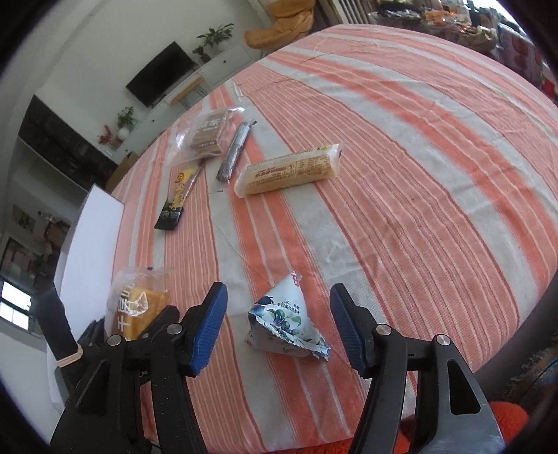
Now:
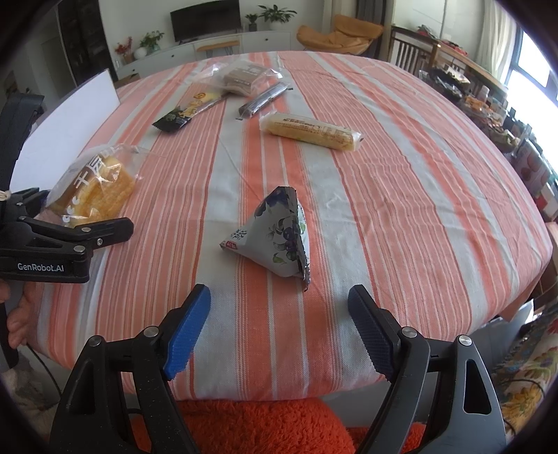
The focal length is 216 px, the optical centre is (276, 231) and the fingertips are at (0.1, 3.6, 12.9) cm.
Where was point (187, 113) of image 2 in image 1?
[177, 203]
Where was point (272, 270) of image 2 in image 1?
[290, 355]
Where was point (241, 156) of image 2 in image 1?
[236, 234]
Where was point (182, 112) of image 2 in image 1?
[172, 204]
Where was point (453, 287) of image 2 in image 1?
[491, 289]
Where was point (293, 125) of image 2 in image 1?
[266, 178]
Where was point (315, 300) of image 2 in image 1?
[338, 365]
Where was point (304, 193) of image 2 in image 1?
[302, 255]
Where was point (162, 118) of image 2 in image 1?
[159, 217]
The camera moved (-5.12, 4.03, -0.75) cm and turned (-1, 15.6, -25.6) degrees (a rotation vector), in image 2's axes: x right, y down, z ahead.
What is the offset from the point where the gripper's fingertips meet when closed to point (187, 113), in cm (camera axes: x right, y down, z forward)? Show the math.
Match in image 1: (177, 203)
Lens distortion: too large to triangulate
Depth ≈ 22.1 cm
Right of the camera ≈ -10.9 cm
Down from the camera ≈ -14.5 cm
Offset = (right, down, depth) - fingertips = (-10.9, -14.5, 22.1) - (0.1, 3.6, 12.9) = (-11.0, -18.1, 9.2) cm
Between the fingers? no
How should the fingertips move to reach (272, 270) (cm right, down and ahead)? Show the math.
Match in image 1: (290, 355)
Lens distortion: significant, but it mostly cancels in the depth
Without the rotation = (290, 355) rotated by (1, -15.6, 25.6) degrees = (175, 337)
Disparity in x = 175 - 272 = -97 px
Pixels from centre = 175 - 276 = -101 px
Depth = (focal length × move right - pixels from centre × move ahead) / disparity = (216 × (-5.12) - (-101) × (-0.75)) / (-97) = (-1105.92 - 75.75) / (-97) = -1181.67 / (-97) = 12.2 cm
Right of the camera = (x - centre x) × depth / focal length = (272 - 276) × 12.2 / 216 = -0.2 cm
Down from the camera = (y - centre y) × depth / focal length = (270 - 231) × 12.2 / 216 = 2.2 cm
Offset = (right, down, depth) - fingertips = (-0.2, 2.2, 12.2) - (0.1, 3.6, 12.9) = (-0.3, -1.4, -0.7) cm
Between the fingers? maybe
